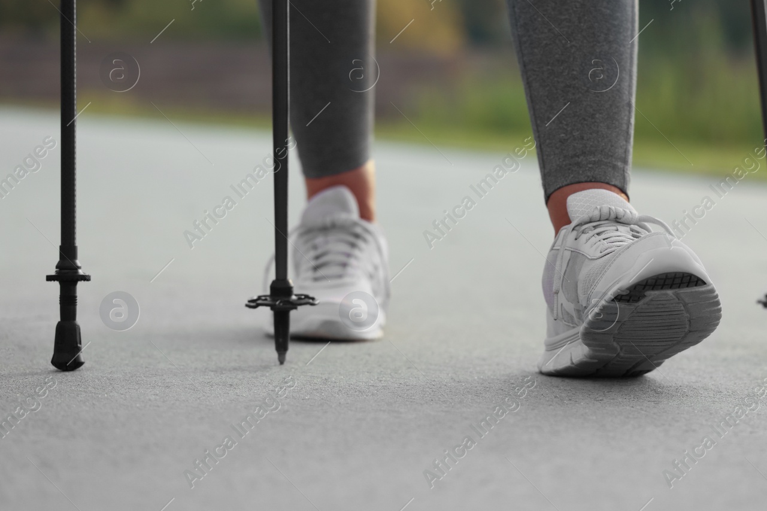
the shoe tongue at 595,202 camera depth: 1.29 m
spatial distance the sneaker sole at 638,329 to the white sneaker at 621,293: 0.03 m
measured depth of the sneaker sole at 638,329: 1.21 m
